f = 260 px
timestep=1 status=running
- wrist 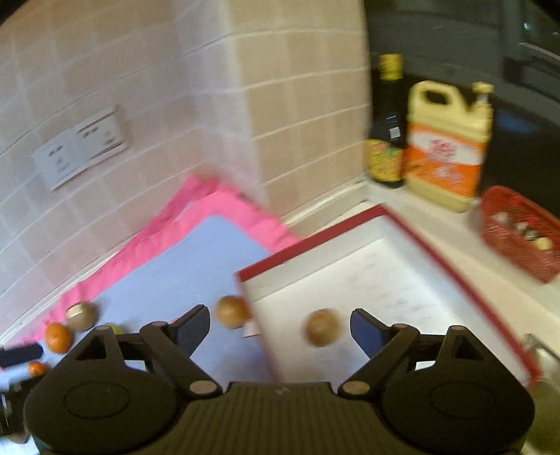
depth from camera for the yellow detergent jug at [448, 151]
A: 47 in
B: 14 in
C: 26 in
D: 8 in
B: 14 in
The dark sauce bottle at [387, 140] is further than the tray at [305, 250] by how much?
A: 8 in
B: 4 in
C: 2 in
B: 4 in
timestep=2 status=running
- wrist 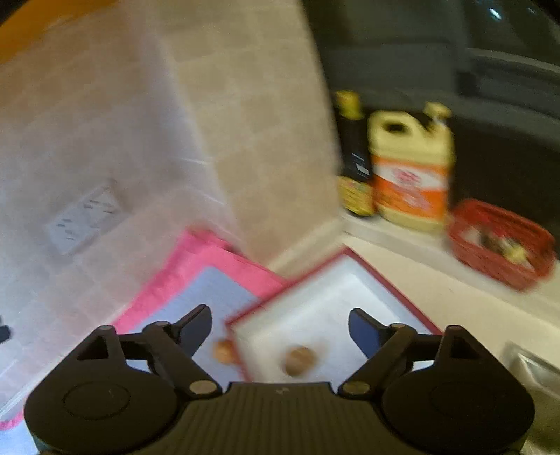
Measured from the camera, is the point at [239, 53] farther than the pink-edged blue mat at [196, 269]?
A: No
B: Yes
A: No
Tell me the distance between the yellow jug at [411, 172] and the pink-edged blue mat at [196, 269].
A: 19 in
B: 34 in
A: 19 in
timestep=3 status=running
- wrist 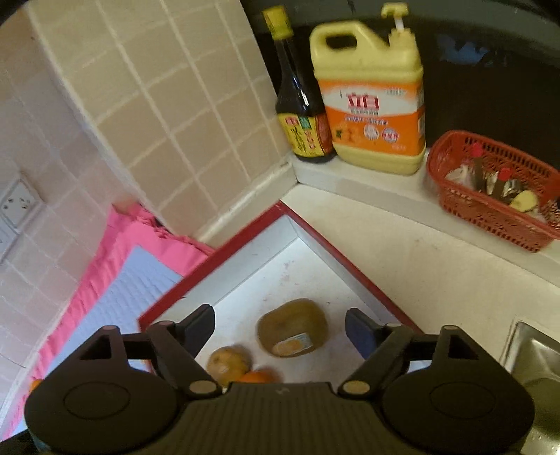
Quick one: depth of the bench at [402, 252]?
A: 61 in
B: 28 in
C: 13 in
C: 13 in
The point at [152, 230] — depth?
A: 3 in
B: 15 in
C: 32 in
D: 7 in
B: 15 in
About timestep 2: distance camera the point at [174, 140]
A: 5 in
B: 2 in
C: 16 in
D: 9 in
C: 16 in
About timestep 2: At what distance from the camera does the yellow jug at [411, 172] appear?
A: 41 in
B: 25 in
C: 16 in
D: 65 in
C: 16 in
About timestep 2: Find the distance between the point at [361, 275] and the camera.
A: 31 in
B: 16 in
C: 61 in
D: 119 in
B: 16 in
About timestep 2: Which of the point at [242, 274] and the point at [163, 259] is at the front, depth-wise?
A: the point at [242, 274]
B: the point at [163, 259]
A: the point at [242, 274]
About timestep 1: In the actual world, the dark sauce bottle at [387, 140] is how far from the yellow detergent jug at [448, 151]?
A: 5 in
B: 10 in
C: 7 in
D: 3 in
A: 5 in
